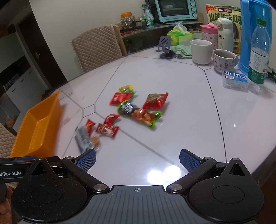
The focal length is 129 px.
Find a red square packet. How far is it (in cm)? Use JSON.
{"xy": [119, 99], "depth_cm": 35.7}
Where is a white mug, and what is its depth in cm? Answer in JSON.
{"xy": [201, 51], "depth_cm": 37.9}
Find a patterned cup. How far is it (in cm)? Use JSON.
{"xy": [223, 60], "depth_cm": 31.1}
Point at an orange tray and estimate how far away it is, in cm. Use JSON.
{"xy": [37, 130], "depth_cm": 41.7}
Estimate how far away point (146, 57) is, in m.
0.581
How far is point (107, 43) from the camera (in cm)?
105.8
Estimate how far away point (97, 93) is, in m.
0.460
